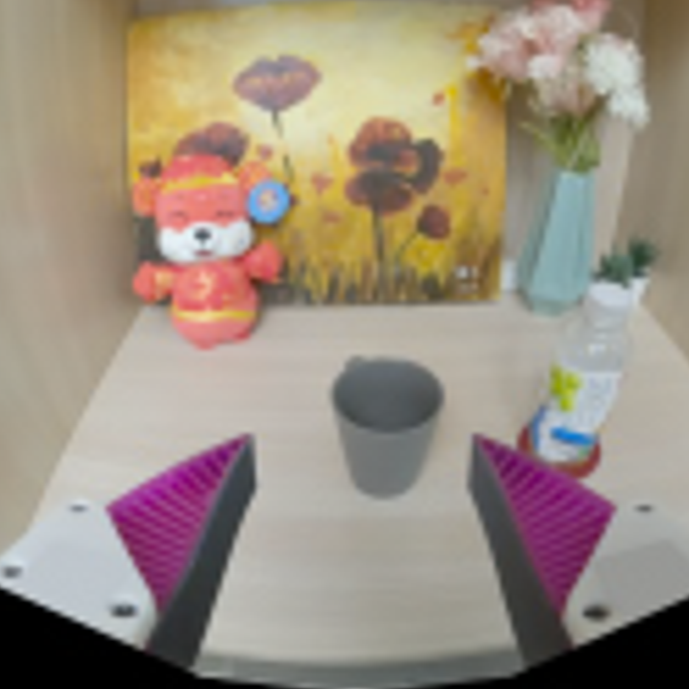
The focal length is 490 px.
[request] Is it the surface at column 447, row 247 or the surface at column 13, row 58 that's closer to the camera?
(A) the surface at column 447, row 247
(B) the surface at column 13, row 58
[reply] B
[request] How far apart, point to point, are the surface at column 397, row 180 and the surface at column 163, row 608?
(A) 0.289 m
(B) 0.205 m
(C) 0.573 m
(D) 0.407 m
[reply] C
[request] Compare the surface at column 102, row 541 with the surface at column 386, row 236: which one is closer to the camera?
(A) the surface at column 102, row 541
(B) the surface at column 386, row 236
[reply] A
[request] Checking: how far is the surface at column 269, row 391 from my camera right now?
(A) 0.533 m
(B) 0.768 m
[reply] A
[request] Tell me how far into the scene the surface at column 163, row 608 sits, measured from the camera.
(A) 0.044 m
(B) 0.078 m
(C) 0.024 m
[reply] B
